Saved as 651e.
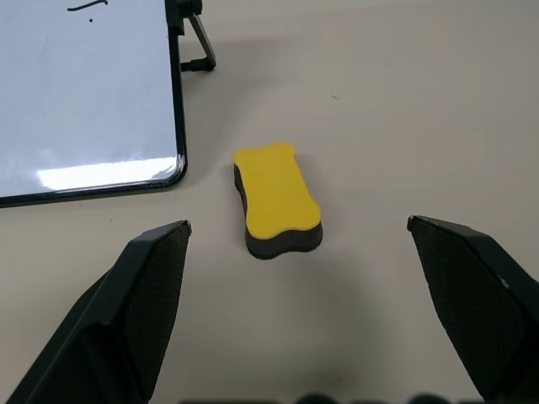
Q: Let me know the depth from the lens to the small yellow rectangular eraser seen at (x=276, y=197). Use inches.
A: The camera is 6.4 inches from the small yellow rectangular eraser seen at (x=276, y=197).
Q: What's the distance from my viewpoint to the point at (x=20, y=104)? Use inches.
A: Approximately 7.9 inches.
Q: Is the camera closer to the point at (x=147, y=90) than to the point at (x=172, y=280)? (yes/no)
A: No
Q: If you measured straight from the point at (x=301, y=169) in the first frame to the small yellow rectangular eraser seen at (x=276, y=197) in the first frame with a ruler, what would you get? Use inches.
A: approx 1.9 inches
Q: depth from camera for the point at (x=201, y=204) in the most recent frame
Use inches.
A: Around 7.6 inches.
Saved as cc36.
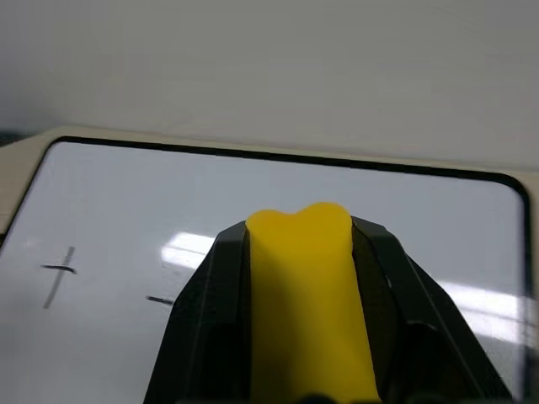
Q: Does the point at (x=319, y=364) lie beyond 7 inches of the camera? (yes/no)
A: No
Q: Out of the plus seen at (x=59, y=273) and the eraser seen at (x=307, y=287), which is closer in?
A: That's the eraser.
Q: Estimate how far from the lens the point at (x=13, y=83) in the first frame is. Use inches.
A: The camera is 8.0 inches from the point at (x=13, y=83) in the first frame.
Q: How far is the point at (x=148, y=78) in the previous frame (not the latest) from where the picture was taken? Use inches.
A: Somewhere near 8.0 inches.
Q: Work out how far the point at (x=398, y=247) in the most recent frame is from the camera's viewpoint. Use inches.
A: Approximately 3.0 inches.
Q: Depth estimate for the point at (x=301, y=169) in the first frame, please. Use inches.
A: Maybe 8.1 inches.
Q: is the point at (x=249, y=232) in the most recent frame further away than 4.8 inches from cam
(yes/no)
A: No
